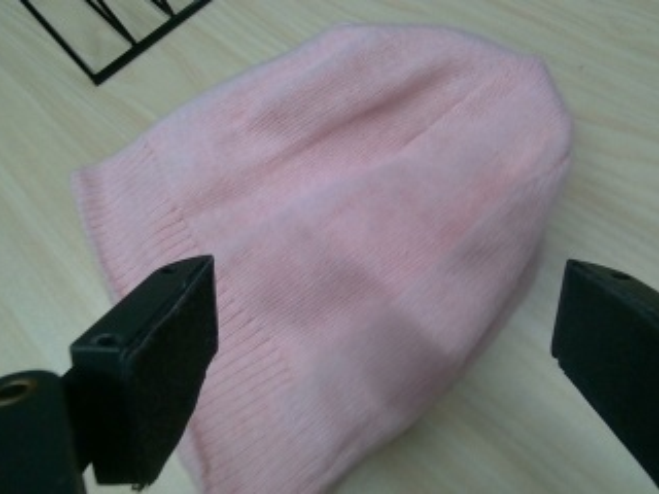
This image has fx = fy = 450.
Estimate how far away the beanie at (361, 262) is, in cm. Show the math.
Actual size ≈ 15.7 cm
Endpoints: (264, 66), (431, 401)
Size in pixels = √((431 - 264)² + (401 - 66)²) = 374 px
Depth = focal length · actual size / size in pixels = 450 · 15.7 / 374 = 18.9 cm
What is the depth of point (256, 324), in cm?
17.9
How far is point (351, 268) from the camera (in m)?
0.175
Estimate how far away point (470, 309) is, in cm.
15.9
